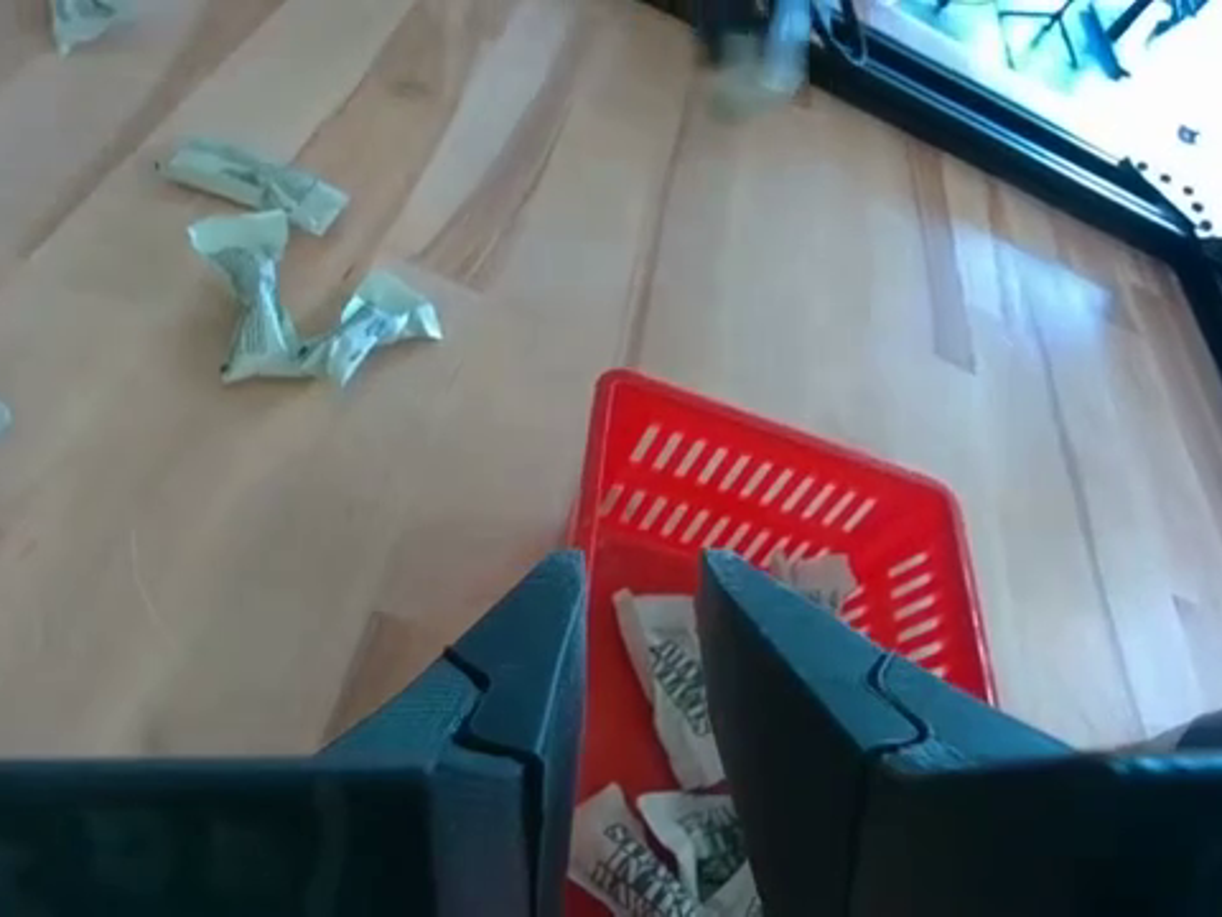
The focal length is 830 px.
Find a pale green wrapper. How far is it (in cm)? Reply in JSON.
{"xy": [210, 166], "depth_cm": 27.5}
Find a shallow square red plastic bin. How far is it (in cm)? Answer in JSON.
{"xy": [701, 480], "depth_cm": 24.0}
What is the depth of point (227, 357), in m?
0.245
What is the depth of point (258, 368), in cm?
24.0
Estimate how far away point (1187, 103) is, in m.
3.422
